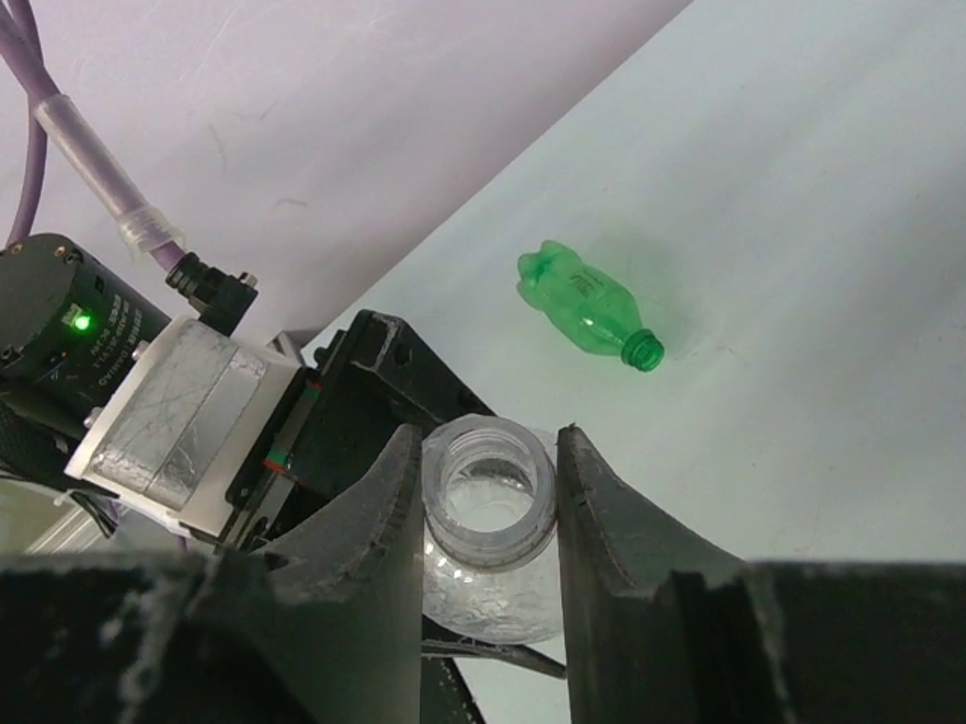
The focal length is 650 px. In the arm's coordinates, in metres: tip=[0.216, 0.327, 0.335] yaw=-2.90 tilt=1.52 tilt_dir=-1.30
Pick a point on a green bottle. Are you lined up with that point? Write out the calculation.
Green bottle: at (569, 290)
Where the gripper would land, going straight down: (758, 676)
Offset right in the image ≈ -0.072 m
Offset up in the image ≈ 0.284 m
Image right, in the arm's axes = (cos(yaw), sin(yaw)) = (cos(-2.90), sin(-2.90)) = (-0.971, -0.239)
Image up, in the arm's axes = (-sin(yaw), cos(yaw)) = (0.239, -0.971)
Move = offset right × image right + offset up × image up = -0.072 × (-0.971, -0.239) + 0.284 × (0.239, -0.971) = (0.138, -0.259) m
Goal = tip + move = (0.216, 0.327) + (0.138, -0.259) = (0.354, 0.068) m
Length of the move = √(0.138² + (-0.259)²) = 0.293 m
Lined up (within 0.02 m)? 0.293 ≥ 0.02, so no
